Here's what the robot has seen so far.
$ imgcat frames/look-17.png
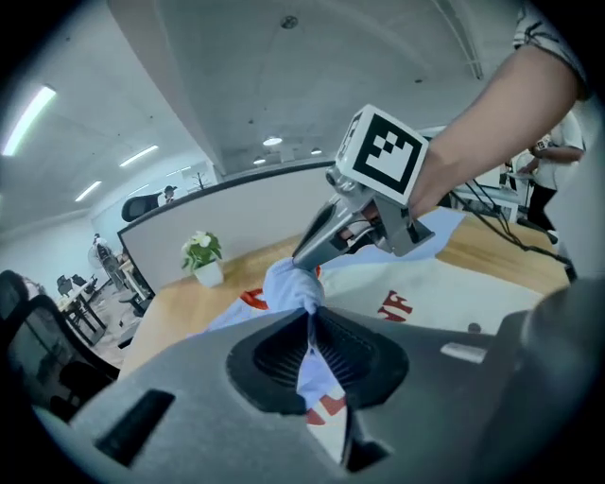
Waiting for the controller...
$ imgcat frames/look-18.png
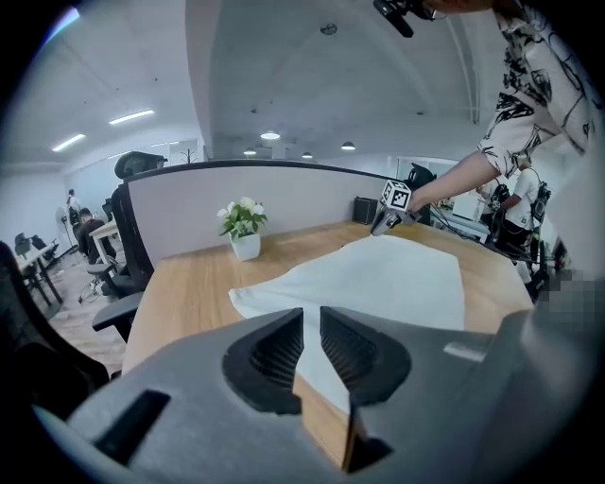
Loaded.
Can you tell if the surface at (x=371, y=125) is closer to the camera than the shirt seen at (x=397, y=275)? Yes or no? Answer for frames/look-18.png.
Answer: no
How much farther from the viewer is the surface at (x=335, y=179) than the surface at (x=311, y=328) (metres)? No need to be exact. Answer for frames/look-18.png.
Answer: 0.40 m
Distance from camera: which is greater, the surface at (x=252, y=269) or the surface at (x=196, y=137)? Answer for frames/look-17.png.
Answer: the surface at (x=196, y=137)
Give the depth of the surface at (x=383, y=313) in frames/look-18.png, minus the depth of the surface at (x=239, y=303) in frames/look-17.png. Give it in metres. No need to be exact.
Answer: -0.06 m
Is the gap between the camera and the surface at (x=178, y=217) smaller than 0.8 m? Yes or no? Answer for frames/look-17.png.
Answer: yes
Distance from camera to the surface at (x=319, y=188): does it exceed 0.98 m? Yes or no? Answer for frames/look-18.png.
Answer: no
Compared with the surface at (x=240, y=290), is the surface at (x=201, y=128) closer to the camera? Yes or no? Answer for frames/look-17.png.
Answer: no
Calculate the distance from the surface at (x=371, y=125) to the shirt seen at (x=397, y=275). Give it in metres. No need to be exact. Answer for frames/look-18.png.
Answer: 6.24 m
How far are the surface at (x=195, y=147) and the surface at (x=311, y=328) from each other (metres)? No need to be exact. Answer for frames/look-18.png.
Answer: 5.17 m
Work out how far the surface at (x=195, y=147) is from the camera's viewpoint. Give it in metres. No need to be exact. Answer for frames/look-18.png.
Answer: 3.06 m
